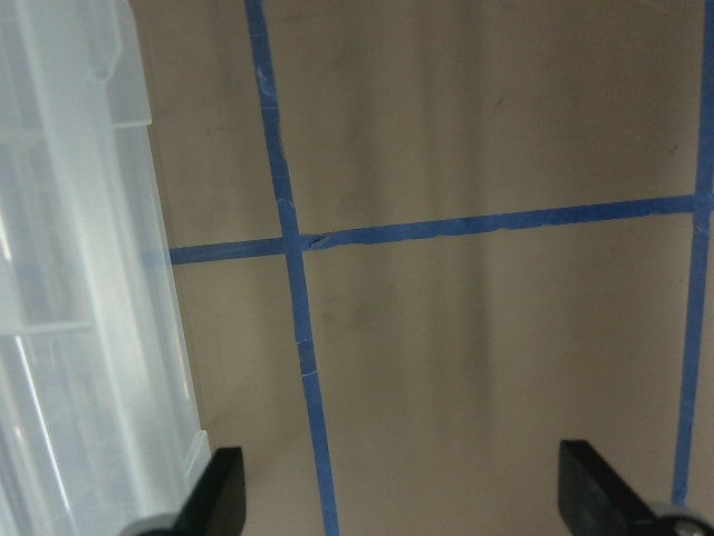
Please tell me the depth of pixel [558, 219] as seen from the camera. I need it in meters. 0.300 meters
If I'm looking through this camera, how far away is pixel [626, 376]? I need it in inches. 12.9 inches
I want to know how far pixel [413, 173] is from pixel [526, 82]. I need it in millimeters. 77 millimeters
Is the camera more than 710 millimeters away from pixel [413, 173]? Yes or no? no
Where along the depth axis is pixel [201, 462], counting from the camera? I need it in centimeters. 33.5 centimeters
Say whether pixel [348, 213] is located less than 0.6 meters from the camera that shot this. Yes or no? yes
